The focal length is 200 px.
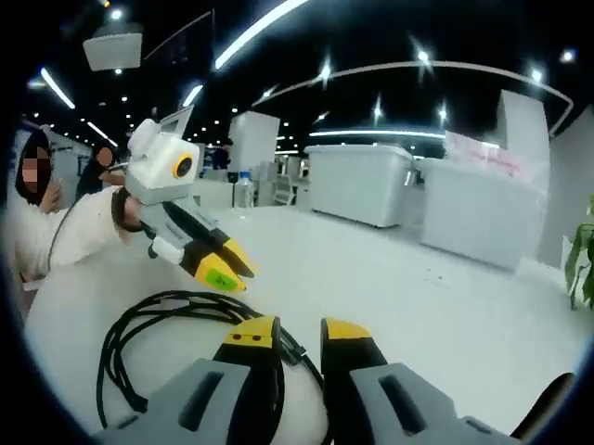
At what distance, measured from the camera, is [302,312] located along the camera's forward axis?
19.2cm

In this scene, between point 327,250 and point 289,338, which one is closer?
point 289,338

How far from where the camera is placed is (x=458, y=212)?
0.402 metres

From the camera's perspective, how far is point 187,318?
148mm

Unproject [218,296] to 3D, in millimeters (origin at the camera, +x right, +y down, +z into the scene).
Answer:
(-94, 78, 185)

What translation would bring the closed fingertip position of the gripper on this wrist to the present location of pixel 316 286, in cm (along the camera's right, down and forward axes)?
(0.3, 2.9, 12.1)

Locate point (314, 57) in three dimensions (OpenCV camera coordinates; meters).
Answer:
(0.131, -2.709, 2.337)

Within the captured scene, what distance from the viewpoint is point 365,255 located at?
382 millimetres

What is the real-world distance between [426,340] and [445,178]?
42.7 cm

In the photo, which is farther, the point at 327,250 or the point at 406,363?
the point at 327,250

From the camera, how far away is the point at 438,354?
0.401 ft

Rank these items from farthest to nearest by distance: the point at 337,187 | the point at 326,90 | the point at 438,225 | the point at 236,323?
1. the point at 326,90
2. the point at 337,187
3. the point at 438,225
4. the point at 236,323

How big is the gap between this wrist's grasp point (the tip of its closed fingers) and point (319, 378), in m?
0.060

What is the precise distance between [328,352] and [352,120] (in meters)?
4.967

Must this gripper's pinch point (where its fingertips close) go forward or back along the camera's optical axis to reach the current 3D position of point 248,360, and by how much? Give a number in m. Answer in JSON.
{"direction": "back", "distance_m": 0.067}

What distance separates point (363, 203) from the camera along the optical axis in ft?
2.180

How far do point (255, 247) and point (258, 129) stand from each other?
4.964 meters

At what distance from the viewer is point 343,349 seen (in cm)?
7.3

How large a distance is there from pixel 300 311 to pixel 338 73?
3519mm

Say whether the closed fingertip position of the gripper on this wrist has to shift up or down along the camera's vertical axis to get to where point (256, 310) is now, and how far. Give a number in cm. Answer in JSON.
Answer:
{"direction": "down", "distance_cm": 3.5}

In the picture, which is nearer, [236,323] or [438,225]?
[236,323]

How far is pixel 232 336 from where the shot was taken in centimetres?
7.7

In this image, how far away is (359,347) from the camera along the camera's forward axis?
0.236 feet

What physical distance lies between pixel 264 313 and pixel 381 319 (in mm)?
127

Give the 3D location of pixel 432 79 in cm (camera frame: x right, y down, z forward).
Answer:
(205.7, -235.7, 204.0)

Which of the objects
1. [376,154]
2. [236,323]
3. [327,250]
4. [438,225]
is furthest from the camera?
[376,154]

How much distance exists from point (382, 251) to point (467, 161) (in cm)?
35.9
